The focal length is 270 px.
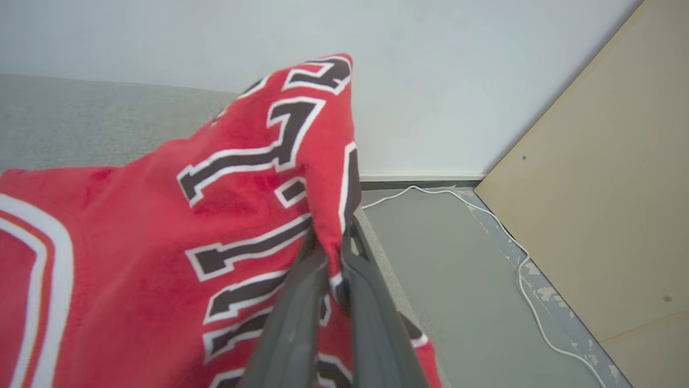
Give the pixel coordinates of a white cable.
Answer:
(527, 254)

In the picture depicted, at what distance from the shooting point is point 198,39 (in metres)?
0.402

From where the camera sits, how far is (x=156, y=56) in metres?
0.396

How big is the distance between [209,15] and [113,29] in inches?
5.24

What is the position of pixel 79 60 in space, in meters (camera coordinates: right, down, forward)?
(-0.380, -0.193, 0.360)

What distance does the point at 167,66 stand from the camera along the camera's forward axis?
0.408 meters

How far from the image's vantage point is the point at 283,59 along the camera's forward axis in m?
0.457

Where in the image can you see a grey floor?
(457, 269)

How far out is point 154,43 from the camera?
1.261 feet

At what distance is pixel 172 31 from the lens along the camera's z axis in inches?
15.02

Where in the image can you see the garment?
(162,226)

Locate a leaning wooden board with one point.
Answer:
(608, 189)

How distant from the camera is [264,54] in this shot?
44.7 cm

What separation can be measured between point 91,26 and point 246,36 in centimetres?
20.8

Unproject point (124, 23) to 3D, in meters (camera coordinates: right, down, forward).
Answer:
(-0.306, -0.238, 0.354)

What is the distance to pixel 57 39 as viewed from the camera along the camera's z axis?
337 millimetres

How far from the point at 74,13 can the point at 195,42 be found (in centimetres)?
15.0
